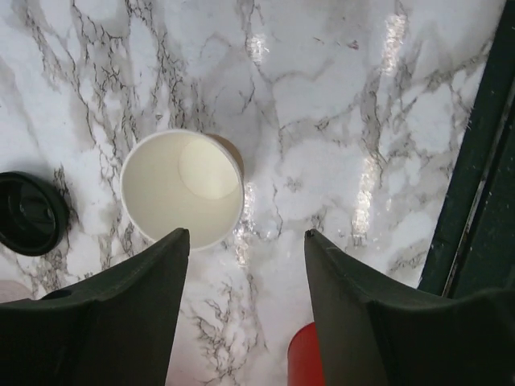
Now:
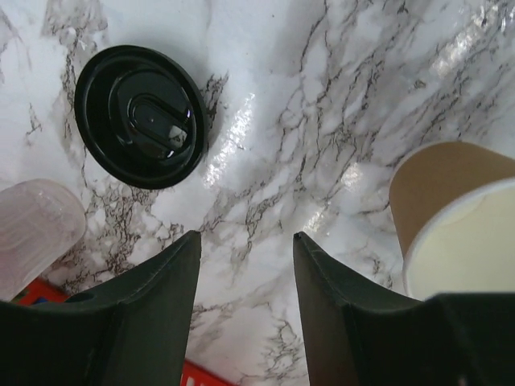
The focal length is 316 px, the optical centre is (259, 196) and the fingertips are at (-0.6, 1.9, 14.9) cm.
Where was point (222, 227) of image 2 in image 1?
[114, 261]
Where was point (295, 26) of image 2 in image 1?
[78, 122]
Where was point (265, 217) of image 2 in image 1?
[134, 241]
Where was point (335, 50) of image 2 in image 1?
[104, 123]
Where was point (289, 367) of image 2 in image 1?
[229, 359]
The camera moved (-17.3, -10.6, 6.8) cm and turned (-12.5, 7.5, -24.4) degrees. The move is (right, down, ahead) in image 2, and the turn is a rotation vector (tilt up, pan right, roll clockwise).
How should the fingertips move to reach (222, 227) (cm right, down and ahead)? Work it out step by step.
In image 1: (114, 261)
Lens distortion: small
Without the rotation = (114, 261) rotated by (12.5, -7.5, 24.4) degrees = (61, 116)
Parallax in x = 61 − 222 = -161 px
Pixels from centre = 61 − 259 = -198 px
Depth = (focal length × move right − pixels from centre × move ahead) ÷ parallax = (316 × (-17.3) − (-198) × 6.8) ÷ (-161) = (-5466.8 − (-1346.4)) ÷ (-161) = -4120.4 ÷ (-161) = 25.6 cm
Right of the camera = (x − centre x) × depth ÷ focal length = (222 − 259) × 25.6 ÷ 316 = -3.0 cm
Down from the camera = (y − centre y) × depth ÷ focal length = (227 − 196) × 25.6 ÷ 316 = 2.5 cm
From the fingertips = (right, down, depth) − fingertips = (-3.0, 2.5, 25.6) − (-0.6, 1.9, 14.9) = (-2.4, 0.6, 10.7) cm
Is that point where the fingertips would close? no
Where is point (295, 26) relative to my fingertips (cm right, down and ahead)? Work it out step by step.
In image 1: (78, 122)
Lens distortion: small
Without the rotation = (78, 122) rotated by (12.5, -7.5, 24.4) degrees = (69, -60)
Parallax in x = 69 − 295 = -226 px
Pixels from centre = 69 − 259 = -190 px
Depth = (focal length × move right − pixels from centre × move ahead) ÷ parallax = (316 × (-17.3) − (-190) × 6.8) ÷ (-226) = (-5466.8 − (-1292)) ÷ (-226) = -4174.8 ÷ (-226) = 18.5 cm
Right of the camera = (x − centre x) × depth ÷ focal length = (295 − 259) × 18.5 ÷ 316 = 2.1 cm
Down from the camera = (y − centre y) × depth ÷ focal length = (26 − 196) × 18.5 ÷ 316 = -10.0 cm
From the fingertips = (right, down, depth) − fingertips = (2.1, -10.0, 18.5) − (-0.6, 1.9, 14.9) = (2.7, -11.9, 3.6) cm
Is that point where the fingertips would close? no
